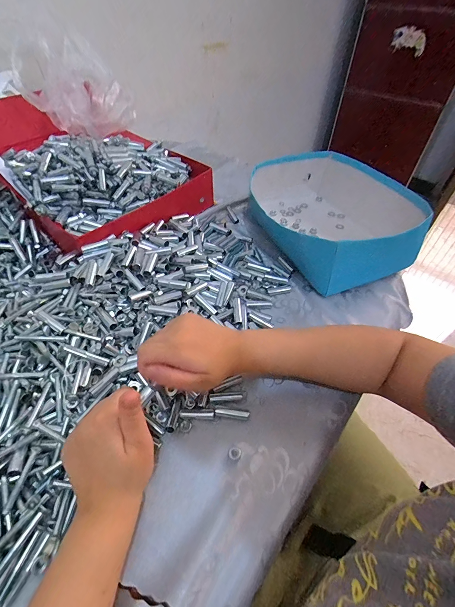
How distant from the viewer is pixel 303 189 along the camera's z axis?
65.6 cm

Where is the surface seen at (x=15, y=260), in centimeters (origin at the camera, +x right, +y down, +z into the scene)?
(-34.1, -6.9, 47.3)

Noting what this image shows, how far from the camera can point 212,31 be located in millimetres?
1017

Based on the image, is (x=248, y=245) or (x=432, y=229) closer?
(x=248, y=245)

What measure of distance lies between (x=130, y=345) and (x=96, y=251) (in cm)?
16.4

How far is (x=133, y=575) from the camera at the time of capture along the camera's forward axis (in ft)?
0.820

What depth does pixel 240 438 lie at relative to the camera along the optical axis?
0.327 m

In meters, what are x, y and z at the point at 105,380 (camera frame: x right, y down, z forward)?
(-0.140, 0.088, 0.336)

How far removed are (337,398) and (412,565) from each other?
0.164 metres

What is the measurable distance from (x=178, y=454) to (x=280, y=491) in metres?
0.110

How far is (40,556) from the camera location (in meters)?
0.255

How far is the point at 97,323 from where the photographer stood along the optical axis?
372 millimetres

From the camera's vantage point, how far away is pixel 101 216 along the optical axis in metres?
0.508

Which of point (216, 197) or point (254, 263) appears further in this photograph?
point (216, 197)

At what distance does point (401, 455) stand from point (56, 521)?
111.6 centimetres

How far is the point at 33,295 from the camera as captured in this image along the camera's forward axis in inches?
15.22

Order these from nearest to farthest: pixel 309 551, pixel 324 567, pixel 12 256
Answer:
pixel 324 567 → pixel 309 551 → pixel 12 256

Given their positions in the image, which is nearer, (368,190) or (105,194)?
(105,194)

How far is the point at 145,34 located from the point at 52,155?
1006 mm

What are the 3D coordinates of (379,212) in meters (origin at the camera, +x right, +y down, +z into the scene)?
(0.293, -0.175, 0.565)

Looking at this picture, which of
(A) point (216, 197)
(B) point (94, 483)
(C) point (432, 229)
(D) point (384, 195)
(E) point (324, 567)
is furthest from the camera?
(C) point (432, 229)

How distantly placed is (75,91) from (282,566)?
86.7cm

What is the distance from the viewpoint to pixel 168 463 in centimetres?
30.7
